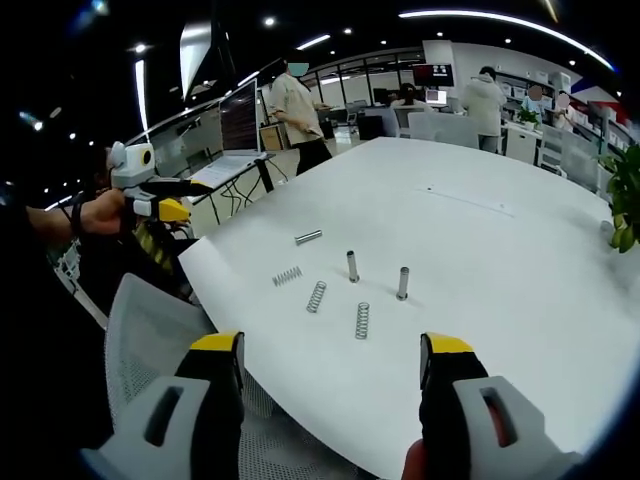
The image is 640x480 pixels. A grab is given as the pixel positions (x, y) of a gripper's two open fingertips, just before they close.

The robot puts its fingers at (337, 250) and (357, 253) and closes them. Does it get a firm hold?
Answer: No

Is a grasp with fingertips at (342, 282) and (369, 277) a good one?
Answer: No

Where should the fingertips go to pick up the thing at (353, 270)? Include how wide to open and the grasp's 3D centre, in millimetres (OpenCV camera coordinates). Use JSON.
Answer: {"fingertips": [[341, 272], [363, 262]], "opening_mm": 39, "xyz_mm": [37, 35, 322]}

